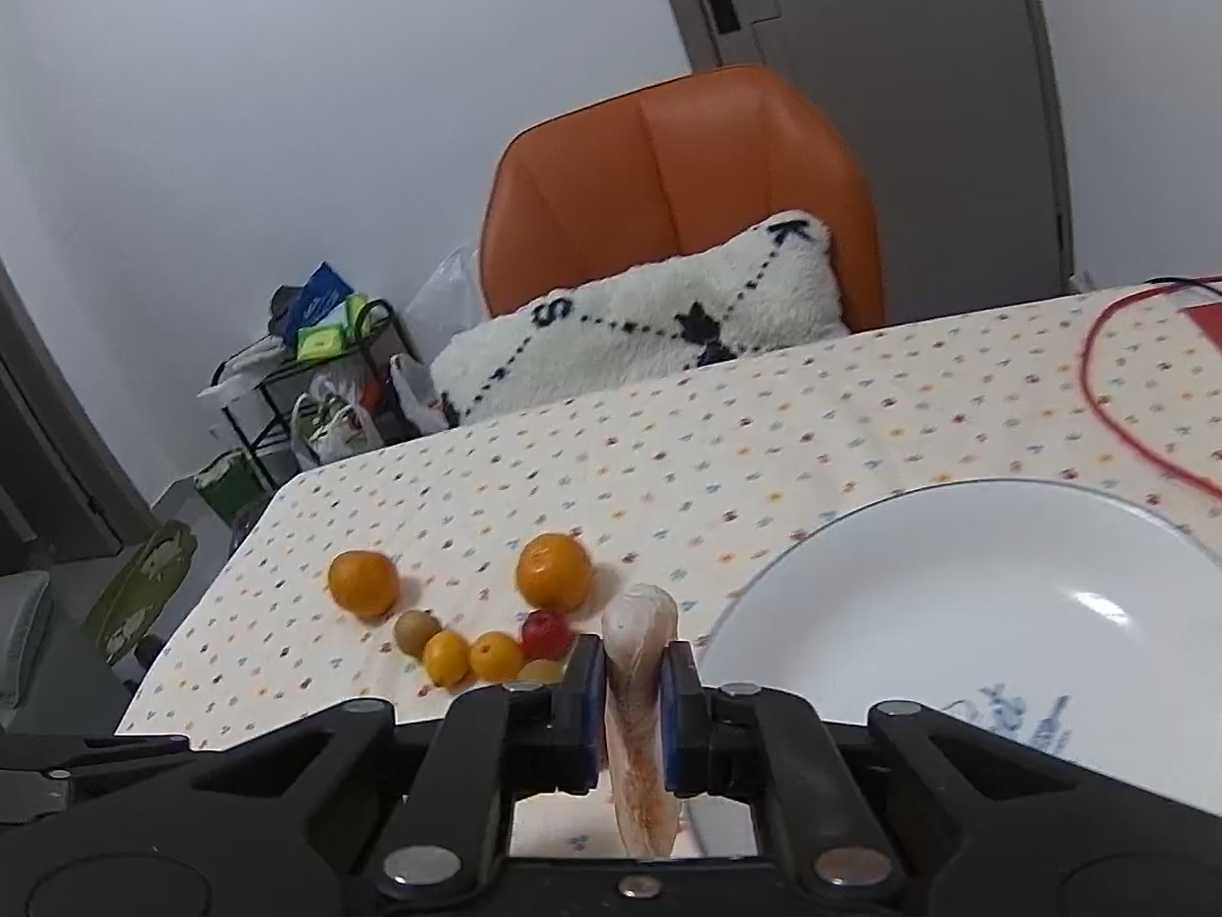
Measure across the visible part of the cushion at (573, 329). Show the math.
Real size ≈ 47.6 cm
Edges: (434, 362), (830, 269)
Apparent size = √((830 - 434)² + (362 - 269)²) = 407 px
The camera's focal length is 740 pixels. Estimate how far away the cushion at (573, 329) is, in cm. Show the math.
Depth = focal length × real size / apparent size = 740 × 47.6 / 407 = 86.5 cm
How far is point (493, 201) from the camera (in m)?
0.866
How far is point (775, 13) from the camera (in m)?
1.463
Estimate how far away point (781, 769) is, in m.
0.077
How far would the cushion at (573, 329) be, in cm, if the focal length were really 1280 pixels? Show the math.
Depth = focal length × real size / apparent size = 1280 × 47.6 / 407 = 149.7 cm
